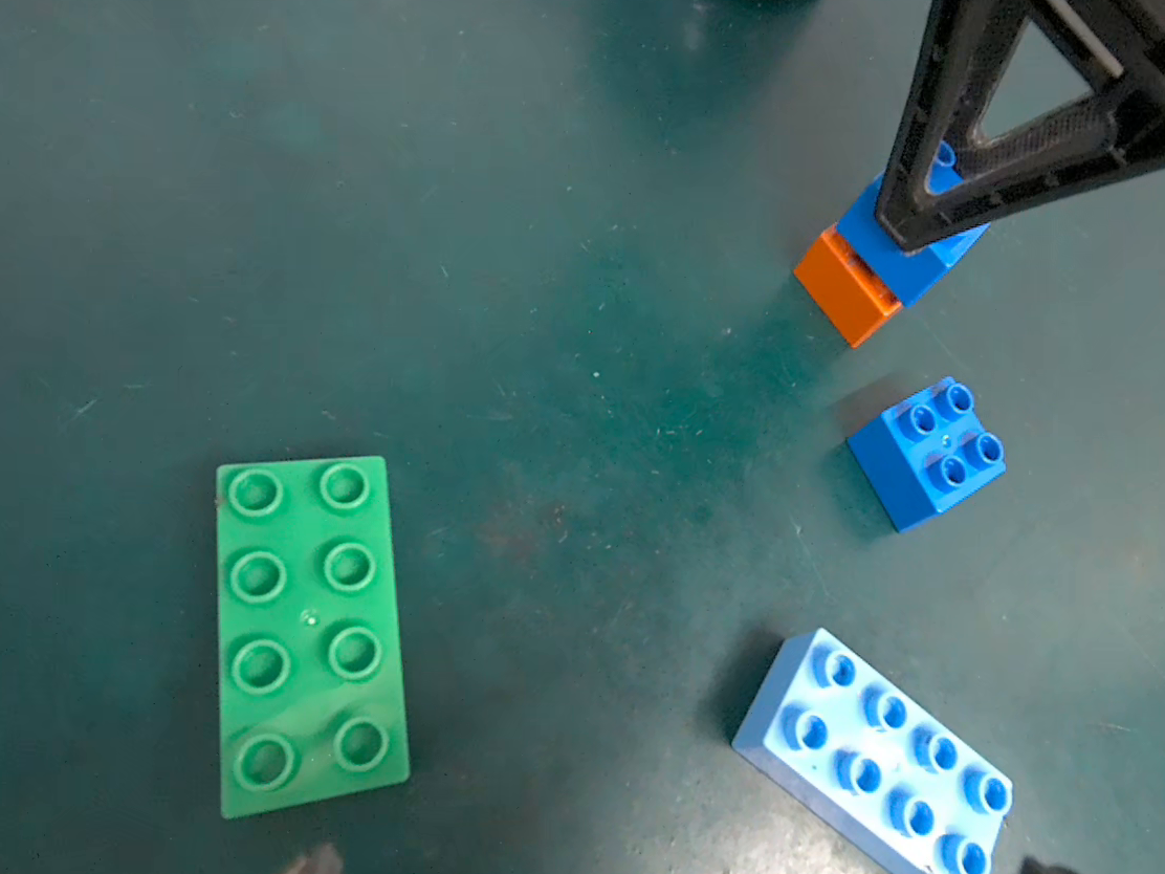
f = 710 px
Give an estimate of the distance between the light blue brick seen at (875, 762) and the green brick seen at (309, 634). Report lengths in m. 0.125 m
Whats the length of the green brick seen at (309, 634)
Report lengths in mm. 63 mm
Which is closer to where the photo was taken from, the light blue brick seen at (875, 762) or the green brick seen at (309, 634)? The green brick
